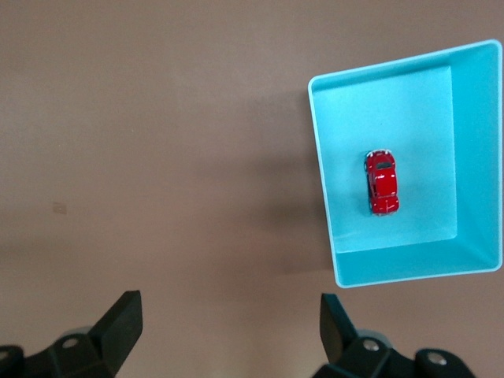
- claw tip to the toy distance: 0.402m.
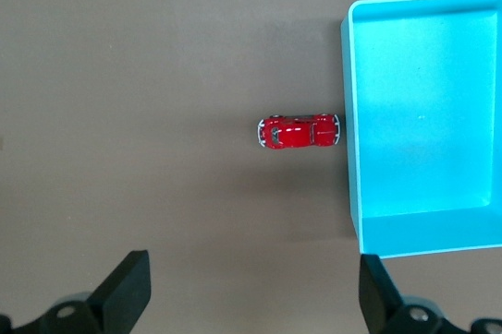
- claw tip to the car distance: 0.331m.
